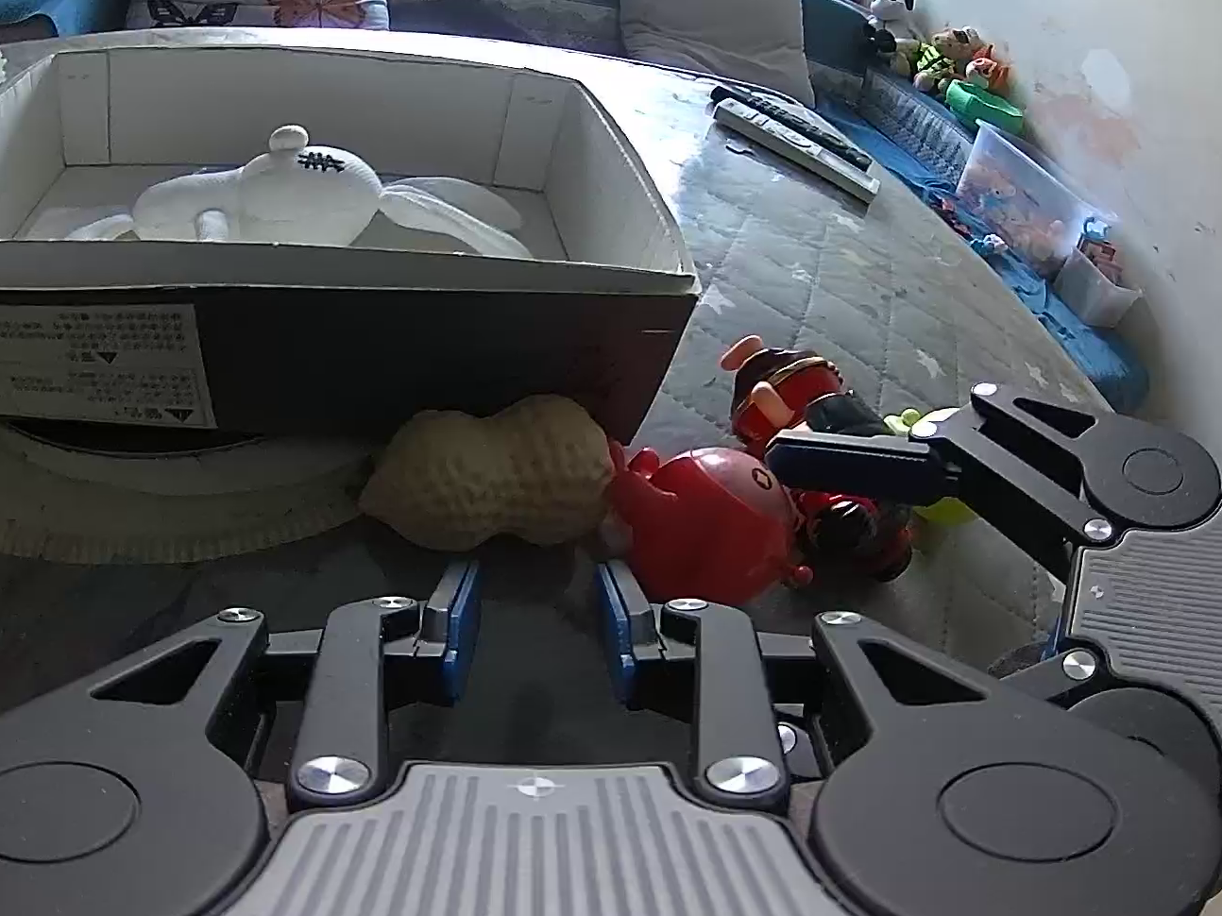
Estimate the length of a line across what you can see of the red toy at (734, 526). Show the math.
Real size ~ 4.9 cm
Opposite edges: (623, 521), (796, 529)
Size in pixels = sqrt((796 - 623)**2 + (529 - 521)**2) = 173 px
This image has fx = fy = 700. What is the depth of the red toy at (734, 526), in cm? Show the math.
Depth = focal length * real size / size in pixels = 700 * 4.9 / 173 = 19.8 cm
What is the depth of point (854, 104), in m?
2.060
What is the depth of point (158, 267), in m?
0.159
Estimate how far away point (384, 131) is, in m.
0.333
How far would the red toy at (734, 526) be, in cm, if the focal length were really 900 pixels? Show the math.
Depth = focal length * real size / size in pixels = 900 * 4.9 / 173 = 25.5 cm
